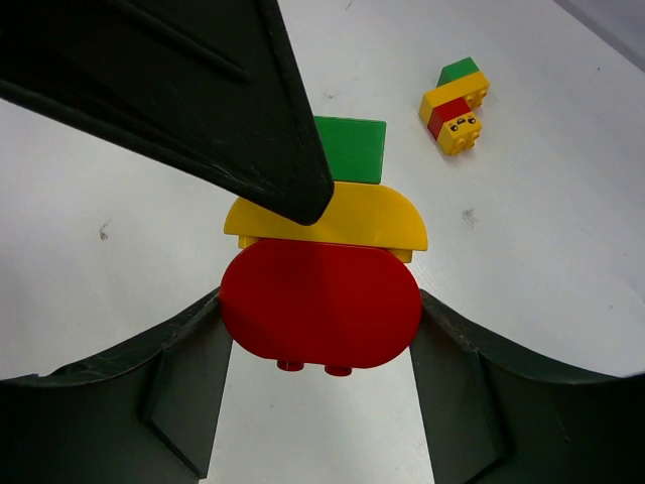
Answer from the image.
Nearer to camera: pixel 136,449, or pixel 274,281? pixel 136,449
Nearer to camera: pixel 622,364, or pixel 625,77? pixel 622,364
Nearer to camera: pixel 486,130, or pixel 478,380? pixel 478,380
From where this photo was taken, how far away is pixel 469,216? about 37 cm
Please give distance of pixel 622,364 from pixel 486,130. about 24 cm
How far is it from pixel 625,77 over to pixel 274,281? about 48 cm
